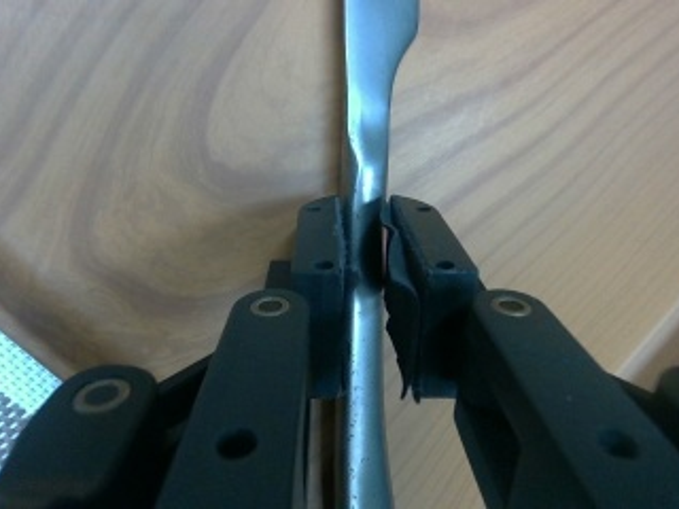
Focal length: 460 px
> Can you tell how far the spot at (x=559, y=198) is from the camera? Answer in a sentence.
It's about 13.4 centimetres away.
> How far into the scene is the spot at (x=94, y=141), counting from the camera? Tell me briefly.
9.0 centimetres or so.
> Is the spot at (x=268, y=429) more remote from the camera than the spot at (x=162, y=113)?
nope
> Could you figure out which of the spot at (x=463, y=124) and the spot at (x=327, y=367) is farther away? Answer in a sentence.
The spot at (x=463, y=124) is the more distant one.
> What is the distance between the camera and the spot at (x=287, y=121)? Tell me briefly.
Looks like 10.3 centimetres.
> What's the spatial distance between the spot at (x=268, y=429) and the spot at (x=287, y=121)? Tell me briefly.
Roughly 7.2 centimetres.
